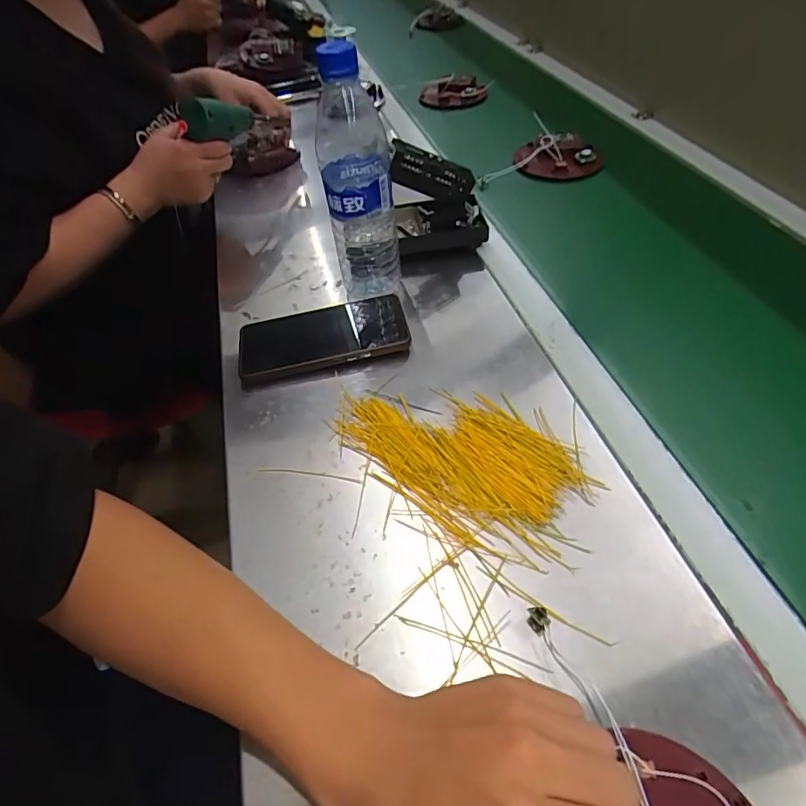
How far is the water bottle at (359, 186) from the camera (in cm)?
47.1
